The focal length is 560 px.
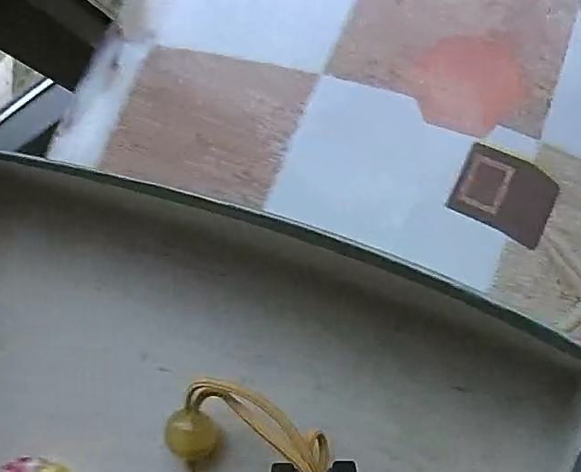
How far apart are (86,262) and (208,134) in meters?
0.055

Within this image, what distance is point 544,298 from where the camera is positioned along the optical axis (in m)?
0.124

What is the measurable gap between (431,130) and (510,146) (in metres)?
0.021

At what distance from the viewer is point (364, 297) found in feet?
0.432

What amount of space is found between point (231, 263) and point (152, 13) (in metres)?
0.103

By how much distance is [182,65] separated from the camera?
0.175 metres

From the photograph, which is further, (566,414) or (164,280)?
(164,280)

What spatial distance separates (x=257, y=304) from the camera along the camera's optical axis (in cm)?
14.2

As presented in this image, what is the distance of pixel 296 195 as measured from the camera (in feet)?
0.492

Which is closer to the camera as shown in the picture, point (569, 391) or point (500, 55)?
point (569, 391)

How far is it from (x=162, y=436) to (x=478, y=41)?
14.1 cm

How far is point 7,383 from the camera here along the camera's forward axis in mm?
169

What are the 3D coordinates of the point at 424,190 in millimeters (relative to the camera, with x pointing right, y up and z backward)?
(34, 12, -139)

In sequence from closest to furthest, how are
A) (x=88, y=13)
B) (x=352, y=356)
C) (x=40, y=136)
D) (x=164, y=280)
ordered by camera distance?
1. (x=352, y=356)
2. (x=164, y=280)
3. (x=88, y=13)
4. (x=40, y=136)

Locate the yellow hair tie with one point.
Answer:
[190, 434]

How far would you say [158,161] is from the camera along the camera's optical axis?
0.552 feet

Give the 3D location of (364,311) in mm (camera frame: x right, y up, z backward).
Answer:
(18, -18, -132)

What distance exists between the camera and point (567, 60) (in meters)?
0.134
